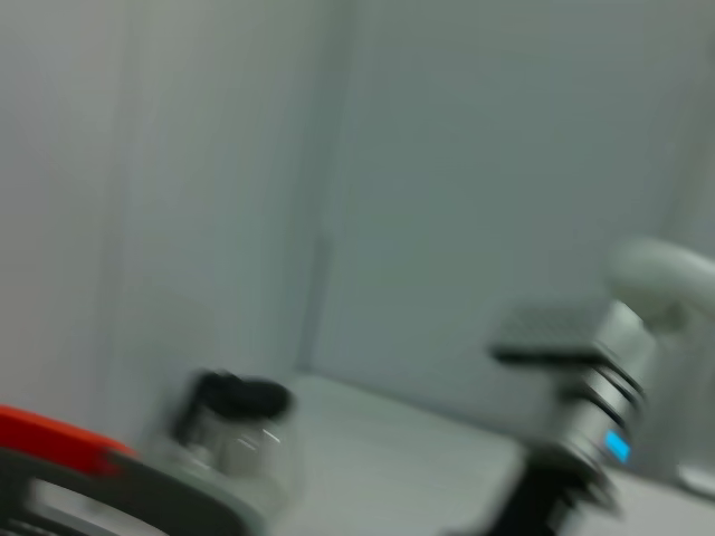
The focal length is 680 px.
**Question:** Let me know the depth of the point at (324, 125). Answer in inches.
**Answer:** 34.6 in

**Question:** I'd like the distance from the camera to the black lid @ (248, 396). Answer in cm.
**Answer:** 65.3 cm

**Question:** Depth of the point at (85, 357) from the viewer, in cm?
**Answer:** 59.0 cm

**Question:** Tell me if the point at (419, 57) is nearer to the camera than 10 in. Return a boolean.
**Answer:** false

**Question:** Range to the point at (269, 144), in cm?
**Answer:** 78.1 cm

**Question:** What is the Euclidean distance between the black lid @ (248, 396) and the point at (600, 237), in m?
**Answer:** 0.446 m

